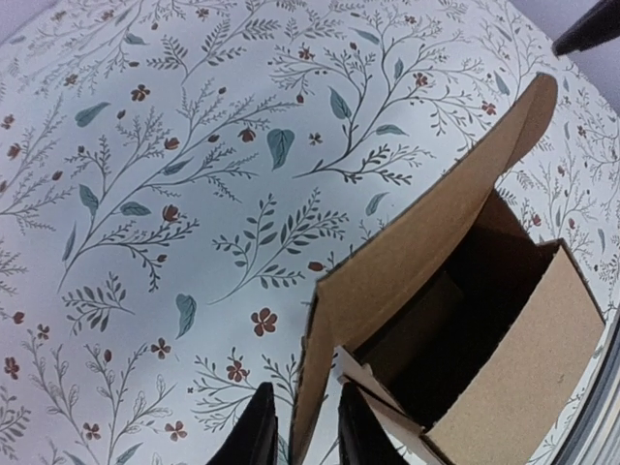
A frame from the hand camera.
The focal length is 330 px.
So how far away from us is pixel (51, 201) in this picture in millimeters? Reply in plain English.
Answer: Maybe 196 mm.
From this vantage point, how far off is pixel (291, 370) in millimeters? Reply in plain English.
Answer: Around 192 mm.
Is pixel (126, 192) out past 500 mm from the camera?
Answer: No.
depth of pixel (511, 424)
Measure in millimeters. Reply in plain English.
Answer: Its depth is about 99 mm.
